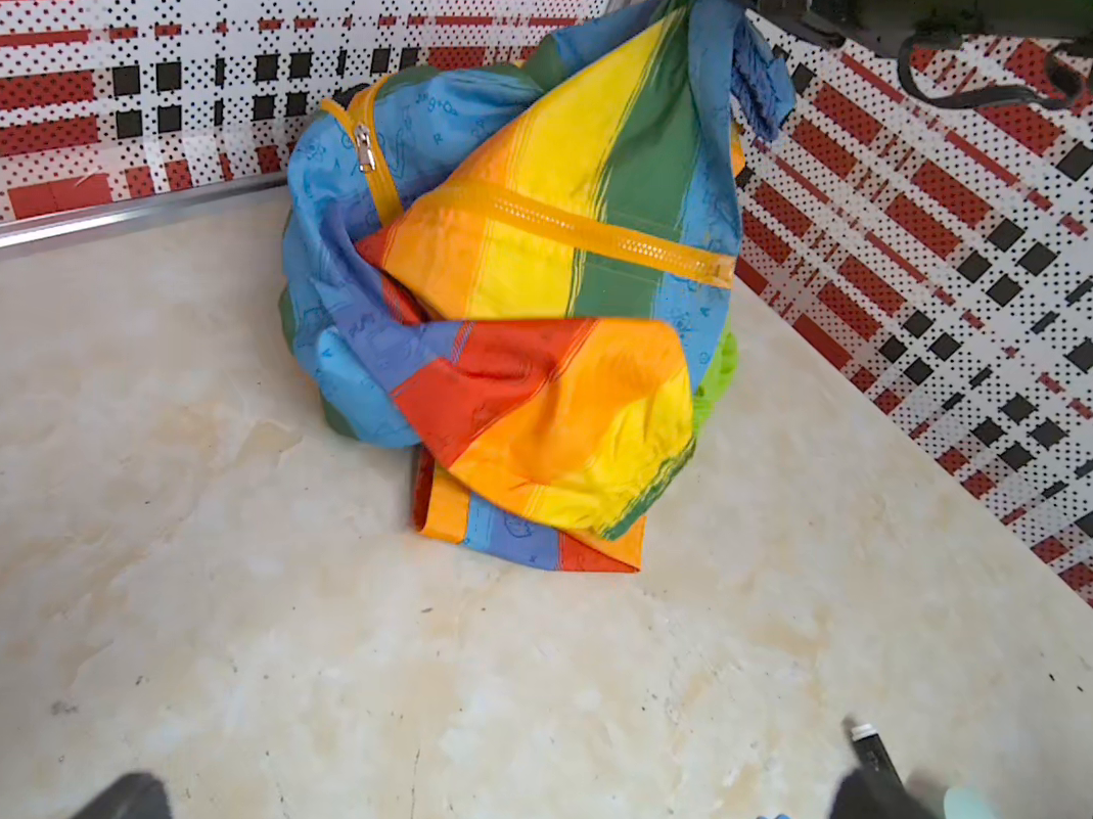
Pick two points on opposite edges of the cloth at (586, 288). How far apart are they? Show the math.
Actual span: about 26.6 cm
Edge pixels: (325, 409), (739, 218)
Span in the image = sqrt((739 - 325)^2 + (409 - 218)^2) = 456 px
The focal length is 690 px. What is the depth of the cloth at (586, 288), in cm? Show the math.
Depth = focal length * actual span / span in the image = 690 * 26.6 / 456 = 40.2 cm
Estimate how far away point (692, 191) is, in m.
0.39
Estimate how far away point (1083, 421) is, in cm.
59.5
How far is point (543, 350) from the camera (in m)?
0.40
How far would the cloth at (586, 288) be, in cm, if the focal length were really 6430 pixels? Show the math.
Depth = focal length * actual span / span in the image = 6430 * 26.6 / 456 = 375.1 cm
